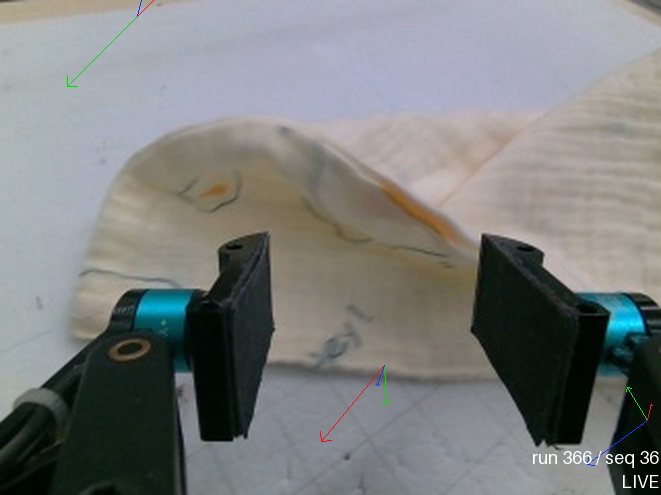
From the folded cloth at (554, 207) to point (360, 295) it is 83mm.
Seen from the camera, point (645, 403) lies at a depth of 61mm.
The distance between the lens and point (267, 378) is 143mm.
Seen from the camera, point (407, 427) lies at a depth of 139mm.
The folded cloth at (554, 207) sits 173mm from the camera.
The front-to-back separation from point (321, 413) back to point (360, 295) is 25mm.
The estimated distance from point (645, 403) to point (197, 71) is 250mm.
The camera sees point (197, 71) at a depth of 247mm.
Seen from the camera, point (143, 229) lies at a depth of 156mm.
